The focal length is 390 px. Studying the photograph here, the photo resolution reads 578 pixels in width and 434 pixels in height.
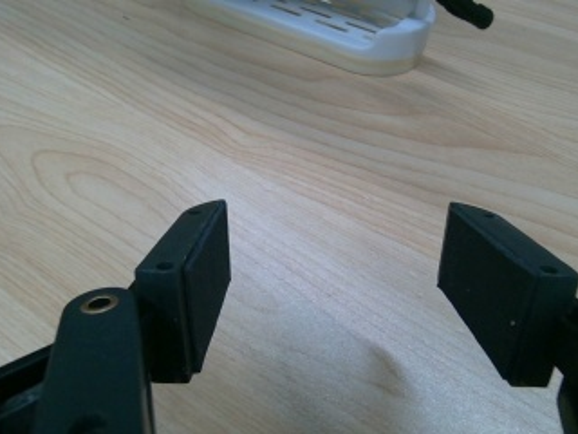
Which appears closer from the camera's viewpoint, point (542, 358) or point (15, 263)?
point (542, 358)

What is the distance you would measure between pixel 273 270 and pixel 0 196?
0.364 ft

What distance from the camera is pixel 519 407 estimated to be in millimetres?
112

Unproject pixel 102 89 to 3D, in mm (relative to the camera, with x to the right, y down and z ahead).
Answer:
(-94, -64, 200)

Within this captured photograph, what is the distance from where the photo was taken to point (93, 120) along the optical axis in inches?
7.29

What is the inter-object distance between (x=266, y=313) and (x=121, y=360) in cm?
7.8

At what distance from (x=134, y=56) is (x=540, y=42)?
0.255 meters

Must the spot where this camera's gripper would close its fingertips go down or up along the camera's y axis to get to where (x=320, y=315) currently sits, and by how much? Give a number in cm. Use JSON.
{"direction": "down", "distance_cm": 2.6}

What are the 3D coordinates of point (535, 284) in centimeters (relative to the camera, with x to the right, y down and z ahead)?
(4.3, 1.2, 6.6)

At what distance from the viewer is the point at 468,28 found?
260mm

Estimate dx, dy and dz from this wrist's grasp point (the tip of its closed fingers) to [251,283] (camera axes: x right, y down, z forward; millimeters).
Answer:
(-25, 16, 24)

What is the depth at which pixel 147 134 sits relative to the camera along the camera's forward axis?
180mm

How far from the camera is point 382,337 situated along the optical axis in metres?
0.125

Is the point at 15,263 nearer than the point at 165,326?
No

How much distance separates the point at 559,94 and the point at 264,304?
20.6 cm

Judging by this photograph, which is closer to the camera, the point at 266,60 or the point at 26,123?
the point at 26,123

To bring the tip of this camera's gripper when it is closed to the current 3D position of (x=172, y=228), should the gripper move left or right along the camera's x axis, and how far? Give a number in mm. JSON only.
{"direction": "left", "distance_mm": 37}

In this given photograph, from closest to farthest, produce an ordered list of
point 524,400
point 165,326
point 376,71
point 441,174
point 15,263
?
point 165,326 → point 524,400 → point 15,263 → point 441,174 → point 376,71

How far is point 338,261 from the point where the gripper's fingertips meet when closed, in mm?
32

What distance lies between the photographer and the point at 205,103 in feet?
0.643

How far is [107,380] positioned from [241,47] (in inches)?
8.49

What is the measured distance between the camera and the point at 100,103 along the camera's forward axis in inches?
7.59

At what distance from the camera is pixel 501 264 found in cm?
7.5

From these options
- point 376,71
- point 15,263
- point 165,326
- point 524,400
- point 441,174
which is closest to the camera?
point 165,326

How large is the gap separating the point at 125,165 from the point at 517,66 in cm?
22.8

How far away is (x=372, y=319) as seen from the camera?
0.422ft

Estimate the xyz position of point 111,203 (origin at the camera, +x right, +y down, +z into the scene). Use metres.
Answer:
(-0.069, -0.005, 0.155)
